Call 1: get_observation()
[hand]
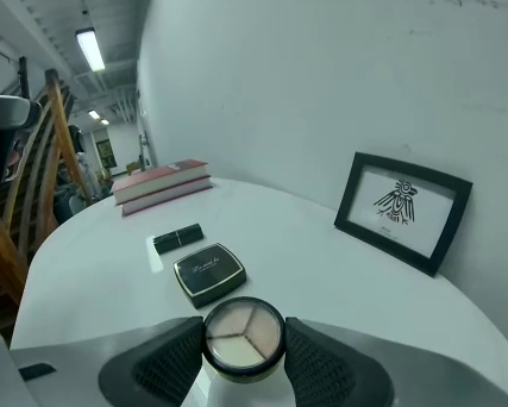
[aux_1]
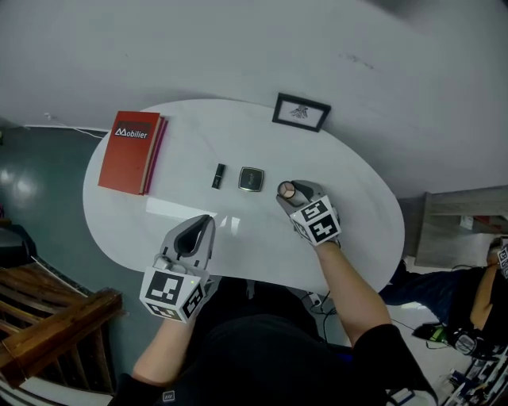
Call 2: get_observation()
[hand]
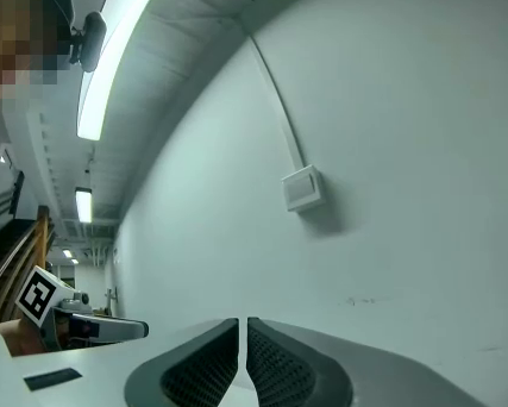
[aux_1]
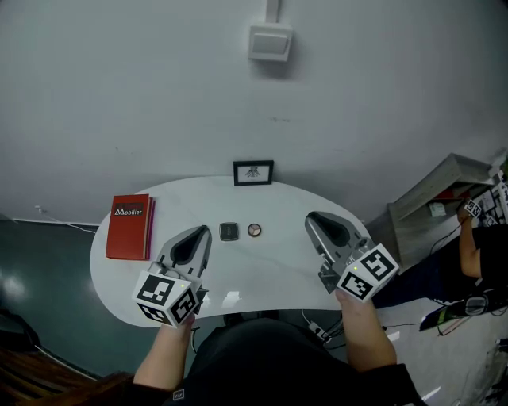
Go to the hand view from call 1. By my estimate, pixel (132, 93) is 323.9 cm from the camera.
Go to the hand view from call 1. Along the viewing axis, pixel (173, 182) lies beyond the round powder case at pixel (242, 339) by 36.0 cm.
